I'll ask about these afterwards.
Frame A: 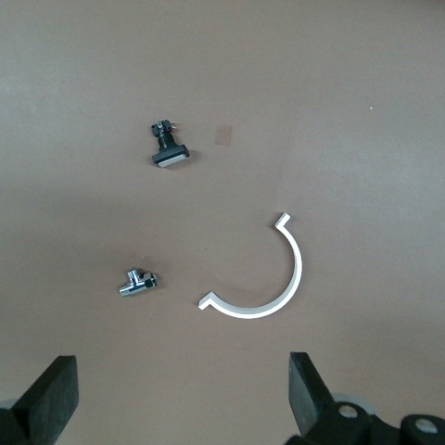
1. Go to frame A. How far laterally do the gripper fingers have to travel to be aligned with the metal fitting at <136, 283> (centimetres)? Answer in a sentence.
Centering the tool tip on the metal fitting at <136, 283> calls for a sideways translation of 9.9 centimetres to the left.
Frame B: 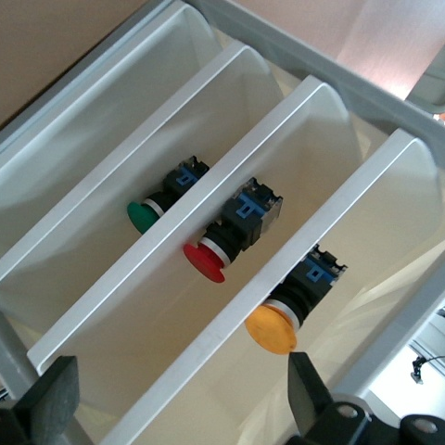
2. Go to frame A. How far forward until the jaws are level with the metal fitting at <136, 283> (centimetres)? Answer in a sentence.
Measured along the approach axis, the fingertips are short of the metal fitting at <136, 283> by 38.0 centimetres.
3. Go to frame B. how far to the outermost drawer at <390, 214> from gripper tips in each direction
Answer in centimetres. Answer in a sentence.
Seen from the gripper's frame, the fingertips reach the outermost drawer at <390, 214> by moving 15.2 centimetres to the right, 6.1 centimetres up and 11.9 centimetres forward.
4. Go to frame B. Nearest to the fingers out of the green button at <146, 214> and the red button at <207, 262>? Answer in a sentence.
If you compare the green button at <146, 214> and the red button at <207, 262>, the one nearest the gripper jaws is the red button.
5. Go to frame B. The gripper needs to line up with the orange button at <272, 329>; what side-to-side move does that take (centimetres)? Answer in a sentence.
The horizontal offset in the image from the tool tip to the orange button at <272, 329> is 5.4 centimetres to the right.
